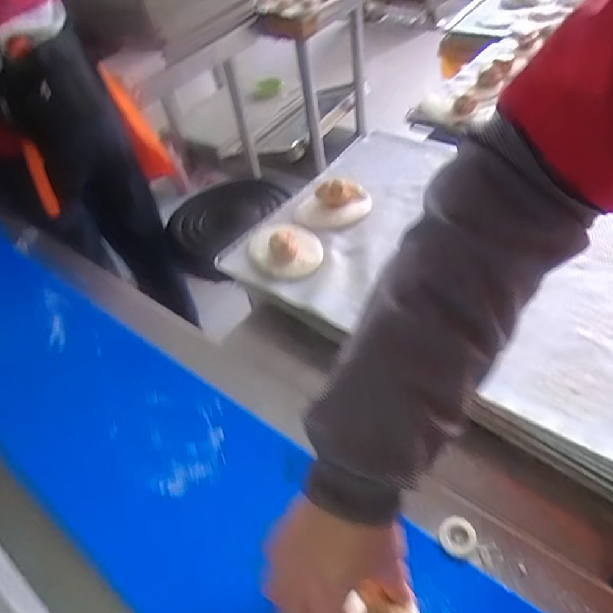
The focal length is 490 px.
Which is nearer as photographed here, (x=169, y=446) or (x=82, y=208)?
(x=169, y=446)

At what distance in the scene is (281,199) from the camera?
1.164m

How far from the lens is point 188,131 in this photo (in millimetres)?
2599

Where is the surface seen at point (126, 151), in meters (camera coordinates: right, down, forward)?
(-0.420, -0.362, 1.140)

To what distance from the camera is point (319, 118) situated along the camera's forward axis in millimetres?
2003

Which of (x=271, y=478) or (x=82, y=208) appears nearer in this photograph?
(x=271, y=478)

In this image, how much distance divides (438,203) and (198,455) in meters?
0.351

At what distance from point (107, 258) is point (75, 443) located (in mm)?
796

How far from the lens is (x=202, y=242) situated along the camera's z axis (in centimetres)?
106.6

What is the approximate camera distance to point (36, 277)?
743 mm

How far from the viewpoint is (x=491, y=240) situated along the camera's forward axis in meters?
0.306

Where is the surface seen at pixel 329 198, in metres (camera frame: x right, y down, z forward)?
(0.033, -0.157, 0.710)

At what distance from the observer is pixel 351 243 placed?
66.1 centimetres

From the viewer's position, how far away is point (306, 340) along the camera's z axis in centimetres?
64.0

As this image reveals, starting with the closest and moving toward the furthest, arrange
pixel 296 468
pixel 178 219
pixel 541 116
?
pixel 541 116
pixel 296 468
pixel 178 219

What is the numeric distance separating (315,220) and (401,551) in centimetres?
45.8

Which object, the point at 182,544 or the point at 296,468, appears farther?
the point at 296,468

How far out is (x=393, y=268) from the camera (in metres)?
0.344

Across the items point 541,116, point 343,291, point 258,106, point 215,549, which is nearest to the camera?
point 541,116

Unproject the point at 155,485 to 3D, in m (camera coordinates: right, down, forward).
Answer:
(-0.151, 0.180, 0.489)

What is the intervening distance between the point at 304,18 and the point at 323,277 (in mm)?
1211

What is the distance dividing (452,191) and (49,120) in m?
0.886

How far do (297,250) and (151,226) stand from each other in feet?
2.452
